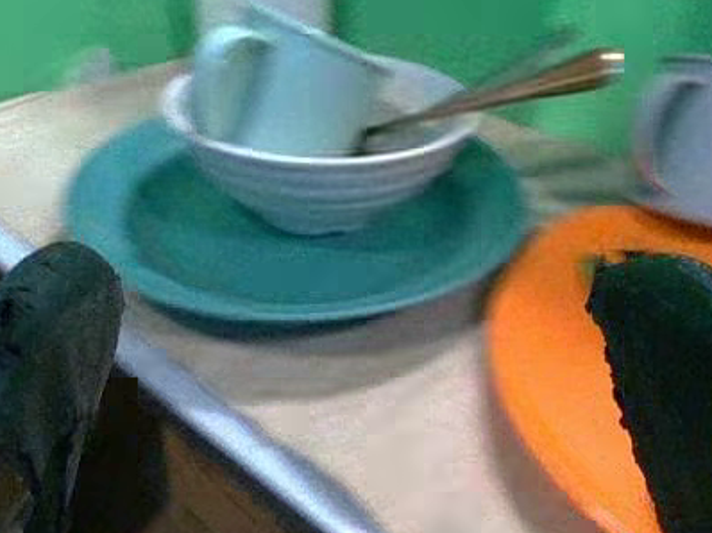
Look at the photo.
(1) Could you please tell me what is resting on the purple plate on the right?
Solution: That plate is orange, not purple.
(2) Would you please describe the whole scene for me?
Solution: A pale bowl holding a light blue cup and a metal utensil sits on a teal plate, on a light-coloured surface. An orange plate and a greyish item are to the right, with a green background behind. Two dark gripper fingers reach in from the lower left and right.
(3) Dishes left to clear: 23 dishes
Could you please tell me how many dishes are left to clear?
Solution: 23 dishes
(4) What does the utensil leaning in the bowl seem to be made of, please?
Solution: It looks like shiny metal.
(5) What's the z-distance of the pale cup at pixel (274, 88) from the camera? Answer in cm. Round it.
Solution: 31 centimeters.
